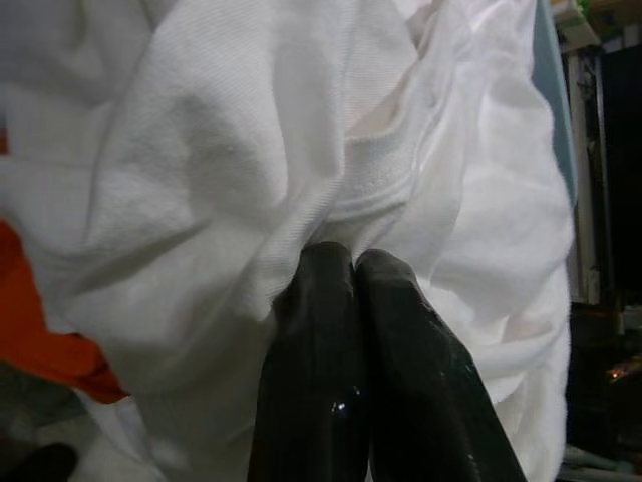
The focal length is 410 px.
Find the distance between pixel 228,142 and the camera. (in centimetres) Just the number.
8.2
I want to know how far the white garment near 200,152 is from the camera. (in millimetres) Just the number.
84
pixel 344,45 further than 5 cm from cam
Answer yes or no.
Yes.
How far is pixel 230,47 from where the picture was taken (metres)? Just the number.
0.078
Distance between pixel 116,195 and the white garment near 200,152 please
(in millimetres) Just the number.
18
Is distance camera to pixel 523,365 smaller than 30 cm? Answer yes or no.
Yes.
